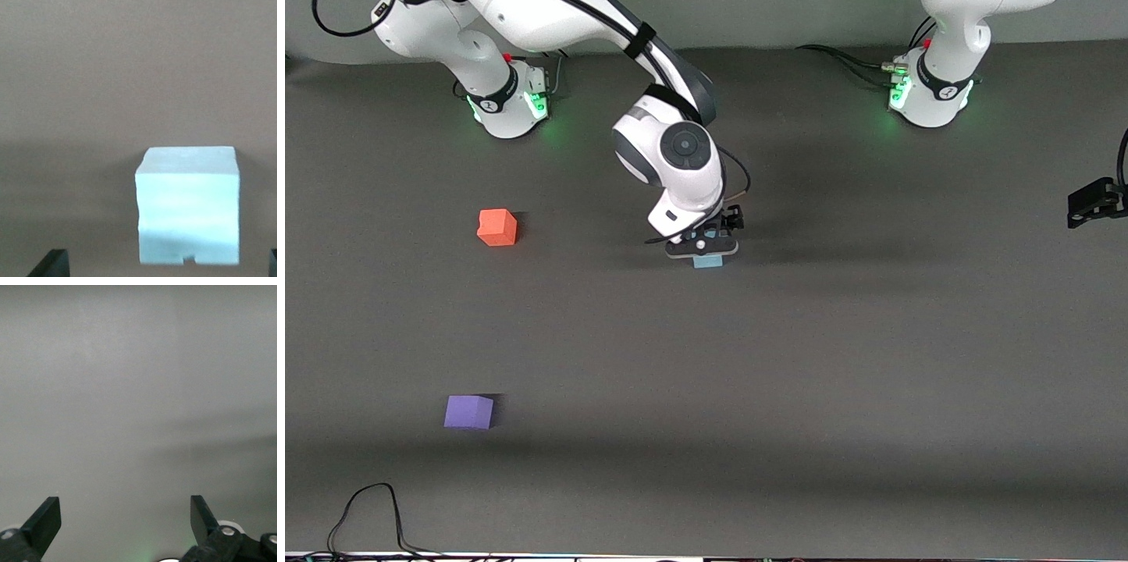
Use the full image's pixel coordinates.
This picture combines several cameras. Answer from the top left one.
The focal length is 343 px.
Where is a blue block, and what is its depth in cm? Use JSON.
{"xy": [189, 205], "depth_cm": 20.0}
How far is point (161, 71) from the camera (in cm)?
23.8
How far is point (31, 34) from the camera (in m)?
0.235
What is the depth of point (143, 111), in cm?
24.6
